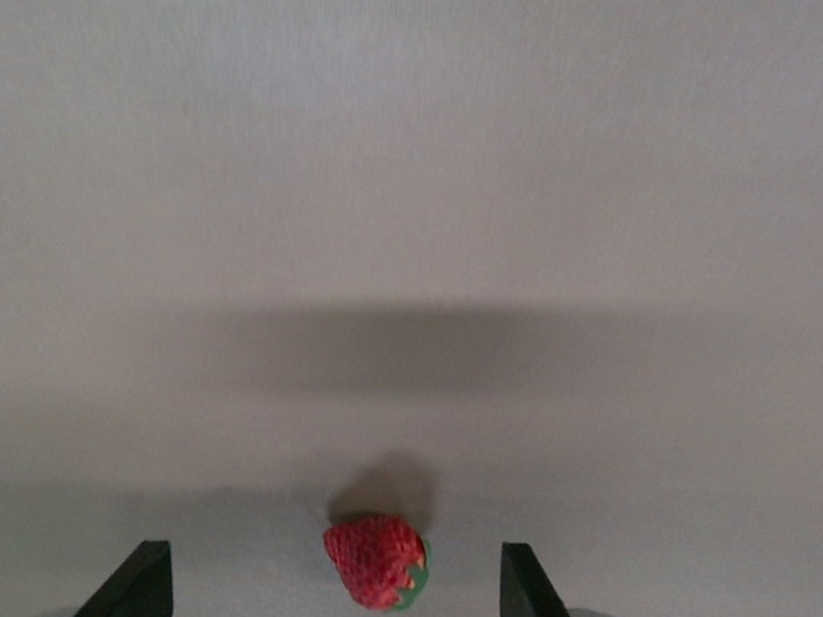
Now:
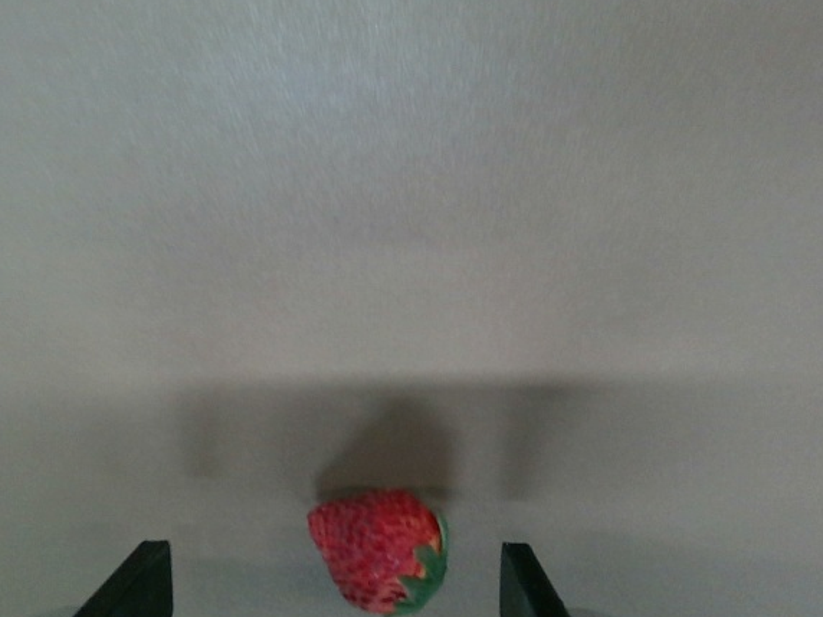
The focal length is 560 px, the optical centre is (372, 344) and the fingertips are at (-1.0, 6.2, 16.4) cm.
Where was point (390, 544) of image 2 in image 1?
[389, 565]
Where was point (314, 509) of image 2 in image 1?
[328, 531]
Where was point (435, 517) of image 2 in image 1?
[421, 541]
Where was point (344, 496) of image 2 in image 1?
[351, 521]
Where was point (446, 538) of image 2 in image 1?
[428, 554]
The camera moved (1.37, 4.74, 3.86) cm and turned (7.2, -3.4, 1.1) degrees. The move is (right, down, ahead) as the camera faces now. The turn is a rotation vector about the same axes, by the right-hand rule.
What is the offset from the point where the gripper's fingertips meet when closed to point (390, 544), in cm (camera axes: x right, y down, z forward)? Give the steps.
Same point in image 1: (389, 565)
Lens distortion: small
Corrected for the turn = (389, 565) rotated by (-7.2, 3.4, -1.1) degrees = (430, 651)
Disparity in y = 651 - 544 = 107 px
Pixels from centre = 651 - 344 = 307 px
Depth = (focal length × move down - pixels from centre × move ahead) / disparity = (560 × 4.74 - 307 × 3.86) / 107 = (2654.4 - 1185.02) / 107 = 1469.38 / 107 = 13.7 cm
Right of the camera = (x - centre x) × depth / focal length = (390 - 372) × 13.7 / 560 = 0.4 cm
Down from the camera = (y - centre y) × depth / focal length = (544 - 344) × 13.7 / 560 = 4.9 cm
Offset = (right, down, depth) - fingertips = (0.4, 4.9, 13.7) - (-1.0, 6.2, 16.4) = (1.4, -1.3, -2.7) cm
Between the fingers? maybe
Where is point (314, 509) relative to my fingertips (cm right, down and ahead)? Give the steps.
Same point in image 1: (328, 531)
Lens distortion: small
Corrected for the turn = (328, 531) rotated by (-7.2, 3.4, -1.1) degrees = (364, 613)
Disparity in y = 613 - 509 = 104 px
Pixels from centre = 613 - 344 = 269 px
Depth = (focal length × move down - pixels from centre × move ahead) / disparity = (560 × 4.74 - 269 × 3.86) / 104 = (2654.4 - 1038.34) / 104 = 1616.06 / 104 = 15.5 cm
Right of the camera = (x - centre x) × depth / focal length = (314 - 372) × 15.5 / 560 = -1.6 cm
Down from the camera = (y - centre y) × depth / focal length = (509 - 344) × 15.5 / 560 = 4.6 cm
Offset = (right, down, depth) - fingertips = (-1.6, 4.6, 15.5) - (-1.0, 6.2, 16.4) = (-0.6, -1.6, -0.9) cm
Between the fingers? maybe
